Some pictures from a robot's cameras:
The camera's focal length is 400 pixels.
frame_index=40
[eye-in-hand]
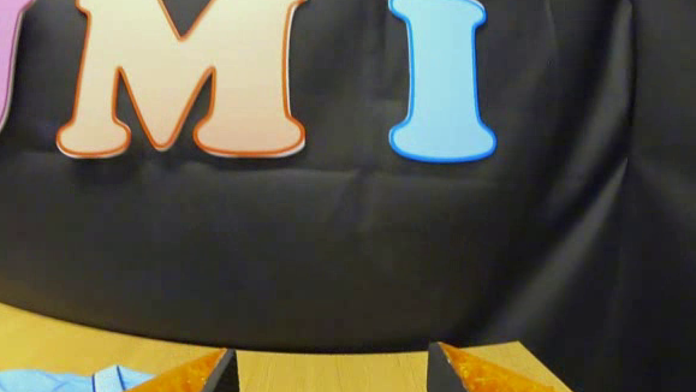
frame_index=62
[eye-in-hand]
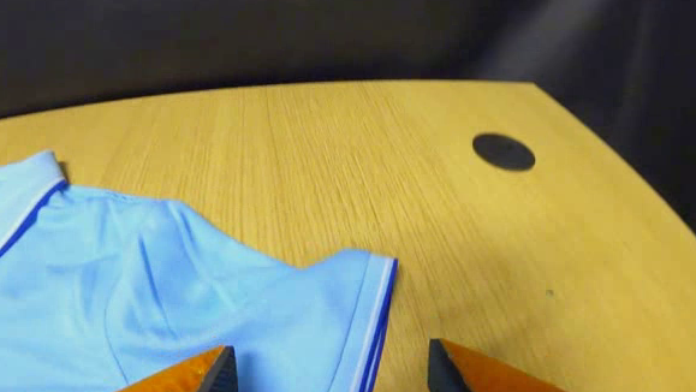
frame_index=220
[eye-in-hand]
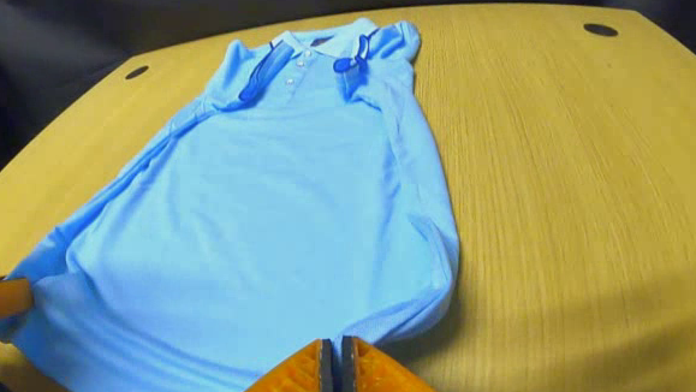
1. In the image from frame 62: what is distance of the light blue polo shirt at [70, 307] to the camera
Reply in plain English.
The z-distance from the camera to the light blue polo shirt at [70, 307] is 14.2 cm.
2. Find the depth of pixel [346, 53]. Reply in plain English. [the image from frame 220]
The range from the camera to pixel [346, 53] is 47.5 cm.
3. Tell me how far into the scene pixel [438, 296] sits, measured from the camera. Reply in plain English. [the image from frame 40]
Looking through the camera, pixel [438, 296] is about 57.6 cm away.
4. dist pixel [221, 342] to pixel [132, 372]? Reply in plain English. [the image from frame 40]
The estimated distance from pixel [132, 372] to pixel [221, 342] is 15.4 cm.
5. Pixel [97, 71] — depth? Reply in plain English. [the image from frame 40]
As far as I can tell, pixel [97, 71] is 42.0 cm from the camera.
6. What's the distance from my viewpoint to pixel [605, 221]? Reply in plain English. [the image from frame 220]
Along the camera's viewing axis, pixel [605, 221] is 23.1 cm out.
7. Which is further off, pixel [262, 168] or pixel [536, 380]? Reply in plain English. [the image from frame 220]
Given pixel [262, 168] and pixel [536, 380], the farther one from the lens is pixel [262, 168].
